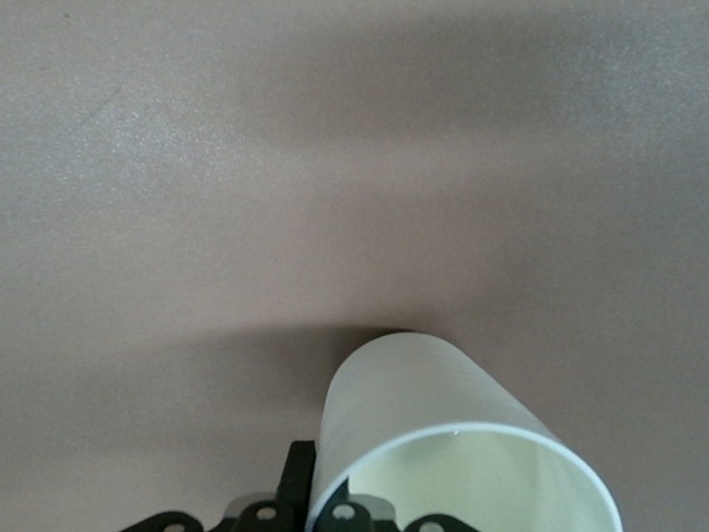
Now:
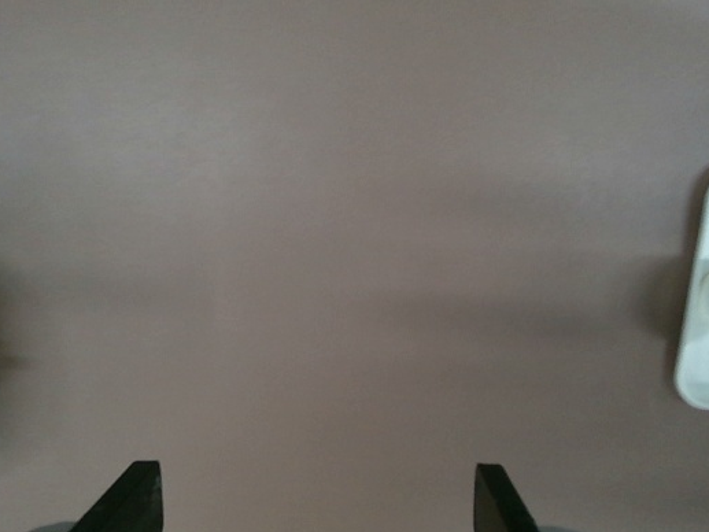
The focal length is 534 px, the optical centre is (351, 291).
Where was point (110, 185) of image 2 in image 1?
[41, 332]
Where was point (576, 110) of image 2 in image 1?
out of view
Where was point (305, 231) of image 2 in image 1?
[505, 348]
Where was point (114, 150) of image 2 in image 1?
[27, 252]
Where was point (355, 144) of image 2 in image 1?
[615, 124]
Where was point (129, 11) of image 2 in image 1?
out of view
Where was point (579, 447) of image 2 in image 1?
out of view
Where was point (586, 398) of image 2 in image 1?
out of view
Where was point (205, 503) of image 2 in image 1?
out of view
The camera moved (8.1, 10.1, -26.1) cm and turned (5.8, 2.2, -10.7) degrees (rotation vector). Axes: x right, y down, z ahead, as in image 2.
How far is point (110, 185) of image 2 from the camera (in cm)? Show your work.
In image 1: (41, 332)
Lens distortion: small
With the camera's turn undone = (41, 332) rotated by (-5.8, -2.2, 10.7) degrees = (3, 326)
Shift in y = 326 - 185 = 141 px
Pixels from centre = 326 - 291 = 35 px
Depth = (focal length * move down - pixels from centre * move ahead) / shift = (534 * 10.1 - 35 * (-26.1)) / 141 = (5393.4 - (-913.5)) / 141 = 6306.9 / 141 = 44.7 cm
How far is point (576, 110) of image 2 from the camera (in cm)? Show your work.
In image 1: out of view, so can't triangulate
Depth: about 43.2 cm
